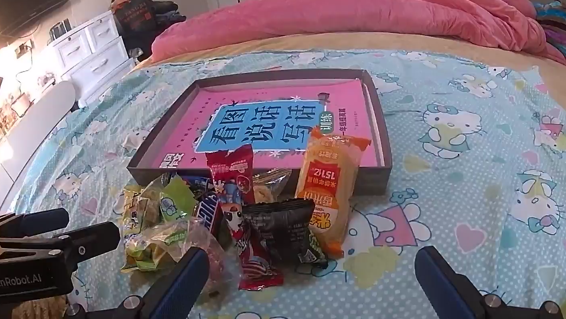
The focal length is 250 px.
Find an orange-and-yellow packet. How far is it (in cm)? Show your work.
Position in the image: (330, 187)
Edges: (315, 238), (340, 135)
Apparent size = sqrt((340 - 315)**2 + (238 - 135)**2) = 106 px
Real size ~ 8.7 cm
Distance from the camera = focal length * real size / apparent size = 250 * 8.7 / 106 = 20.5 cm
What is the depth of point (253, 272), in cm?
18.4
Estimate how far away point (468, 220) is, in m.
0.20
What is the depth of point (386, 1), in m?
0.61
